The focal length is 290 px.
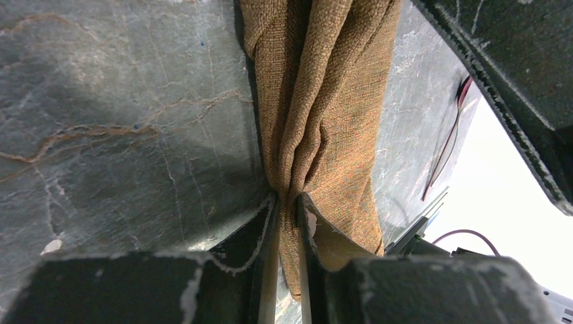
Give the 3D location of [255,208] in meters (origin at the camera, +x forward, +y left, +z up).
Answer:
(0.144, 0.017, -0.022)

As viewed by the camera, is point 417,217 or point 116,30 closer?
point 116,30

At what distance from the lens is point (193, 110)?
98 mm

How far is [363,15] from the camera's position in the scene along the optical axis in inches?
4.38

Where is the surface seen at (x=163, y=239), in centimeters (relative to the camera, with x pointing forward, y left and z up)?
(10.7, 4.7, -2.8)

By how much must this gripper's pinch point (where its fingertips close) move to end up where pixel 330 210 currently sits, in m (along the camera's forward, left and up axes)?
(0.022, -0.025, -0.009)

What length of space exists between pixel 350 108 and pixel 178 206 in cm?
9.3

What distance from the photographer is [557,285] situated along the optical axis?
617mm

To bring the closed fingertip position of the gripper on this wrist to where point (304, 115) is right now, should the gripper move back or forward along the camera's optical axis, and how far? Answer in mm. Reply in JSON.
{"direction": "back", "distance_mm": 30}

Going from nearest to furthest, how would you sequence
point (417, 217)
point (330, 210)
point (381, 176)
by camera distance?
1. point (330, 210)
2. point (381, 176)
3. point (417, 217)

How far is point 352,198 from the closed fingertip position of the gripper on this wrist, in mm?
55

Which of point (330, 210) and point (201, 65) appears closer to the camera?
point (201, 65)

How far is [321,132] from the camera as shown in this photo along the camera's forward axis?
13.7 cm

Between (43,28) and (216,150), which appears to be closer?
(43,28)

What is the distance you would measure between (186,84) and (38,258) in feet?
0.207

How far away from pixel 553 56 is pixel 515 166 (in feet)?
2.293

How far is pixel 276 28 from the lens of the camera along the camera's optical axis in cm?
10.3

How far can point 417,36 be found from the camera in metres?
0.226

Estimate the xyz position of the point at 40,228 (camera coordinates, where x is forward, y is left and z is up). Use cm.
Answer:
(7.5, 6.5, -1.7)

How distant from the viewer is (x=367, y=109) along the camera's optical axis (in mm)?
159

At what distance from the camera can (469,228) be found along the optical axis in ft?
2.337

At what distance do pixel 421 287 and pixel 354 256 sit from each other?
0.142ft

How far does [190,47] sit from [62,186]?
2.08 inches

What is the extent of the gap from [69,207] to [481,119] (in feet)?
2.455

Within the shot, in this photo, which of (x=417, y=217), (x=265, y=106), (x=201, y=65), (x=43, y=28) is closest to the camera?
(x=43, y=28)

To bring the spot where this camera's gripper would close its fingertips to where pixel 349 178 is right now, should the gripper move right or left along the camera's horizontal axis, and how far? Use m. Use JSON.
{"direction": "right", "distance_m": 0.037}

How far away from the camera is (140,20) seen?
76mm
